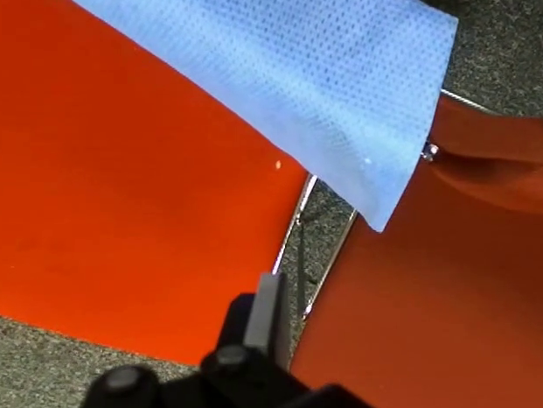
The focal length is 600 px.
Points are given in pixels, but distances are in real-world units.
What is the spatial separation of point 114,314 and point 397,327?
1.128ft

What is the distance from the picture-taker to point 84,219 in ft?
2.281

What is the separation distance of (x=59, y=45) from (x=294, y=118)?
41.0cm

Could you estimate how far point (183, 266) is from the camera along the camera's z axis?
2.315 ft

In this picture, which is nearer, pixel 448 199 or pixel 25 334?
pixel 448 199

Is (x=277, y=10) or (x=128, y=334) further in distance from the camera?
(x=128, y=334)

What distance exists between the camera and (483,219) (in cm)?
65.3

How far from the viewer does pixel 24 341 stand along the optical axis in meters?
1.362

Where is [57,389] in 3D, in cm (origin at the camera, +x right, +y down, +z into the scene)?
(-48.4, 42.3, 141.1)

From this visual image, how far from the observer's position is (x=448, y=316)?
695 millimetres

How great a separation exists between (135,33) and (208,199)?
36.3 cm

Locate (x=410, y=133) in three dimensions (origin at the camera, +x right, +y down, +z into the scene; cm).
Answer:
(6.7, -3.4, 28.4)

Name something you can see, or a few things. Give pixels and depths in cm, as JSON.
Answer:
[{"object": "blue cloth", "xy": [267, 34], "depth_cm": 28.1}]

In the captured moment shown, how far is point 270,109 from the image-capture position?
314 mm

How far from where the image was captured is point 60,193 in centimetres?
68.5

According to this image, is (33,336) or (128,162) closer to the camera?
(128,162)

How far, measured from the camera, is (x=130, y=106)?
0.645m

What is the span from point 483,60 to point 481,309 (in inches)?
19.49
